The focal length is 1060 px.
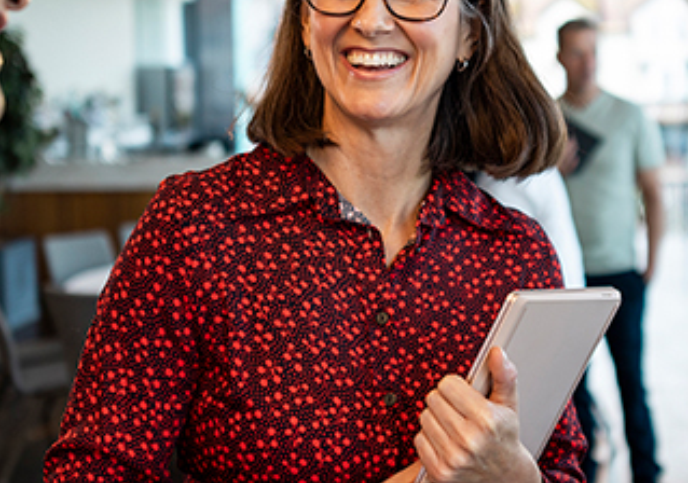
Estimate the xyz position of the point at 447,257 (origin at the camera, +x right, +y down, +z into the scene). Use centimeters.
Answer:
(13, 2, 138)

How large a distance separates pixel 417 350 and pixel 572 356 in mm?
193

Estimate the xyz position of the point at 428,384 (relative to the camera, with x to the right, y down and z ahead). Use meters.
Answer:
(0.10, 0.18, 1.32)

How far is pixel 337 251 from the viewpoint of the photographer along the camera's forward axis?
52.8 inches

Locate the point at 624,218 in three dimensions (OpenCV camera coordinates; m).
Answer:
(1.11, -0.09, 4.13)

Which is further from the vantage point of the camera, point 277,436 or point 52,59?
point 52,59

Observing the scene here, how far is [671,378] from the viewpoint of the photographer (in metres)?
6.47

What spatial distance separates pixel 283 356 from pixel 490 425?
279mm

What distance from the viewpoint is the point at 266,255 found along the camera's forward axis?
131 centimetres

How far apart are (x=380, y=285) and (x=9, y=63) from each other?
7138 millimetres

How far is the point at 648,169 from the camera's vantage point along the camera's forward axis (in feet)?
14.2

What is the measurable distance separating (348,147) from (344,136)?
0.06ft

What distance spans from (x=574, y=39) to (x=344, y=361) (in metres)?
3.34

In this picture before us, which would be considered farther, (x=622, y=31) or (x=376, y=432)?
(x=622, y=31)

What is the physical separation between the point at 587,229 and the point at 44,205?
19.8ft

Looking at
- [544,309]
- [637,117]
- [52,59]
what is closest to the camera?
[544,309]

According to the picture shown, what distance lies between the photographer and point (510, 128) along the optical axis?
60.5 inches

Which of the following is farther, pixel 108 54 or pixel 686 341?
pixel 108 54

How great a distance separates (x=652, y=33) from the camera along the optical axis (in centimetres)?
1207

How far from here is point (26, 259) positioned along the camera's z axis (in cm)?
862

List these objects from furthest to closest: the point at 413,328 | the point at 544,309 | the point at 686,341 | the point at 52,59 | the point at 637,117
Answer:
the point at 52,59 > the point at 686,341 > the point at 637,117 > the point at 413,328 > the point at 544,309

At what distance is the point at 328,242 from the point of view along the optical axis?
134cm

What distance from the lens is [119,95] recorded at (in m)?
13.4
